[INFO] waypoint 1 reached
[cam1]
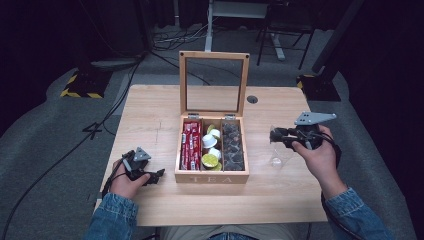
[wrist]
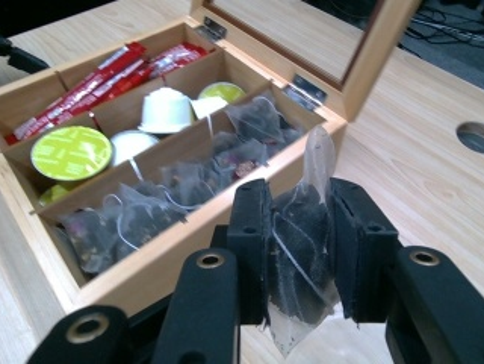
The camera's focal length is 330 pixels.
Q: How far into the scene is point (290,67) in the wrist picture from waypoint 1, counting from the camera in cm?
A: 29 centimeters
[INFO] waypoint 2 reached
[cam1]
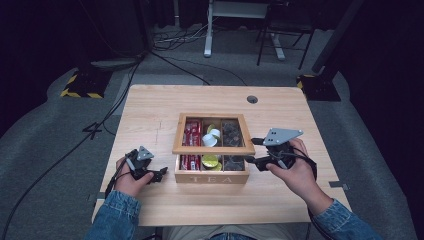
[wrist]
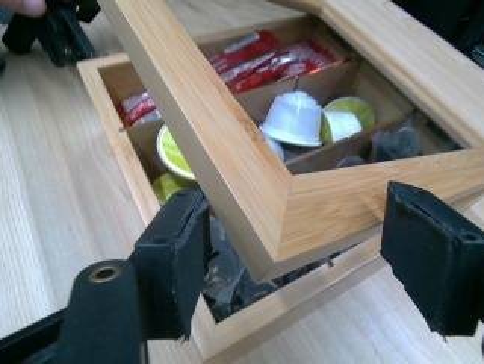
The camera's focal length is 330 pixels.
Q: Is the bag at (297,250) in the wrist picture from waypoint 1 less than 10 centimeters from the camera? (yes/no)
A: yes
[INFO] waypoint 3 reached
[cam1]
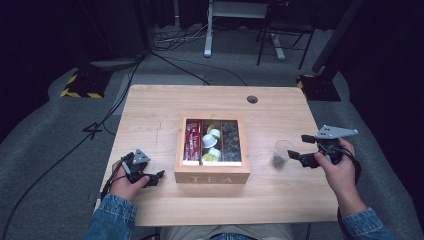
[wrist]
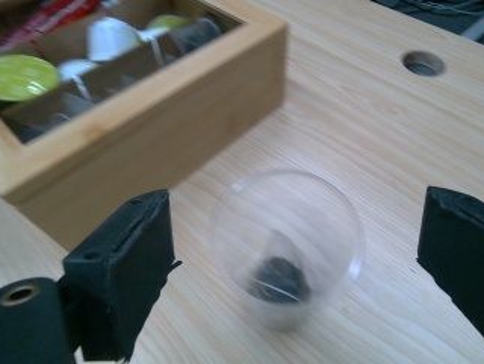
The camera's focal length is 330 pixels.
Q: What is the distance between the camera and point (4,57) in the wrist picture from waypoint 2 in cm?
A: 37 centimeters
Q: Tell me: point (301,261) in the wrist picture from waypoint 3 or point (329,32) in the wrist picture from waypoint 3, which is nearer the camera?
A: point (301,261) in the wrist picture from waypoint 3
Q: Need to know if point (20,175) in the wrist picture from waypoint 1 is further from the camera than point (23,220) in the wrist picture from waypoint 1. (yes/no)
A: yes
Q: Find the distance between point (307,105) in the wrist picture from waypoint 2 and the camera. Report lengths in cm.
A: 25 centimeters
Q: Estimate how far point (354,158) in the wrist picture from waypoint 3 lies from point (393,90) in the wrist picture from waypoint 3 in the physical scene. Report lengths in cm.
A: 11 centimeters
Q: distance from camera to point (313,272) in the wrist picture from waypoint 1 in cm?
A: 9 centimeters
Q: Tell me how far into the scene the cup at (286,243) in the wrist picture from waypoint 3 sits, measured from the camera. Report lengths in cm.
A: 24 centimeters
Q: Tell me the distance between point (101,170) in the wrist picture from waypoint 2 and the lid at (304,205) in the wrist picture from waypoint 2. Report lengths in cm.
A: 24 centimeters
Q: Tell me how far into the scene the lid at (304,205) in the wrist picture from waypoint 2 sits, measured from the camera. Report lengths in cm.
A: 10 centimeters
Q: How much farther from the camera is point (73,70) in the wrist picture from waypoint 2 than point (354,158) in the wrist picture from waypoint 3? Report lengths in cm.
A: 7 centimeters
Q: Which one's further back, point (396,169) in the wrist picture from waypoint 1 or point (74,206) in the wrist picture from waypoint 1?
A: point (396,169) in the wrist picture from waypoint 1
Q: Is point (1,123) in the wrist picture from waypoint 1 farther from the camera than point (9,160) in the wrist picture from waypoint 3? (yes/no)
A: yes
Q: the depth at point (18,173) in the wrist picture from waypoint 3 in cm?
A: 19 centimeters
